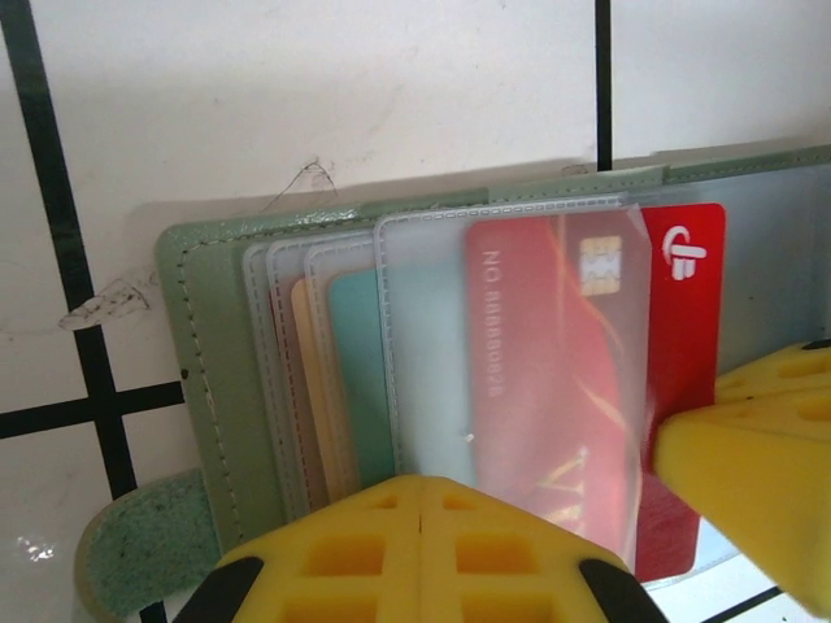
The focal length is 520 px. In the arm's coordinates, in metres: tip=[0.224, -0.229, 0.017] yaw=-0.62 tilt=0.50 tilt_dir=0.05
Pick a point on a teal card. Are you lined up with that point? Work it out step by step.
Teal card: at (361, 375)
Where the gripper would land: (401, 478)
Error right in the picture ≈ -0.010 m
Error up in the picture ≈ 0.025 m
Picture right, in the arm's axes = (cos(yaw), sin(yaw)) = (cos(-0.62), sin(-0.62)) = (0.814, -0.581)
Picture up, in the arm's axes = (-sin(yaw), cos(yaw)) = (0.581, 0.814)
Move = error right × picture right + error up × picture up = -0.010 × (0.814, -0.581) + 0.025 × (0.581, 0.814) = (0.006, 0.026) m
Goal = tip + move = (0.224, -0.229) + (0.006, 0.026) = (0.230, -0.203) m
Length of the move = √(0.006² + 0.026²) = 0.027 m
Lined up (within 0.02 m)? 0.027 ≥ 0.02, so no
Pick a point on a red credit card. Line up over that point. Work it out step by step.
Red credit card: at (688, 325)
Where the gripper would land: (401, 478)
Error right in the picture ≈ 0.055 m
Error up in the picture ≈ 0.031 m
Picture right, in the arm's axes = (cos(yaw), sin(yaw)) = (cos(-0.62), sin(-0.62)) = (0.814, -0.581)
Picture up, in the arm's axes = (-sin(yaw), cos(yaw)) = (0.581, 0.814)
Move = error right × picture right + error up × picture up = 0.055 × (0.814, -0.581) + 0.031 × (0.581, 0.814) = (0.063, -0.007) m
Goal = tip + move = (0.224, -0.229) + (0.063, -0.007) = (0.287, -0.236) m
Length of the move = √(0.063² + (-0.007)²) = 0.063 m
Already lined up (within 0.02 m)? 0.063 ≥ 0.02, so no
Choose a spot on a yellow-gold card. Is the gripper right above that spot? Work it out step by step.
Yellow-gold card: at (320, 390)
Where the gripper would land: (401, 478)
Error right in the picture ≈ -0.018 m
Error up in the picture ≈ 0.023 m
Picture right, in the arm's axes = (cos(yaw), sin(yaw)) = (cos(-0.62), sin(-0.62)) = (0.814, -0.581)
Picture up, in the arm's axes = (-sin(yaw), cos(yaw)) = (0.581, 0.814)
Move = error right × picture right + error up × picture up = -0.018 × (0.814, -0.581) + 0.023 × (0.581, 0.814) = (-0.001, 0.029) m
Goal = tip + move = (0.224, -0.229) + (-0.001, 0.029) = (0.223, -0.200) m
Length of the move = √((-0.001)² + 0.029²) = 0.029 m
Lined up (within 0.02 m)? 0.029 ≥ 0.02, so no
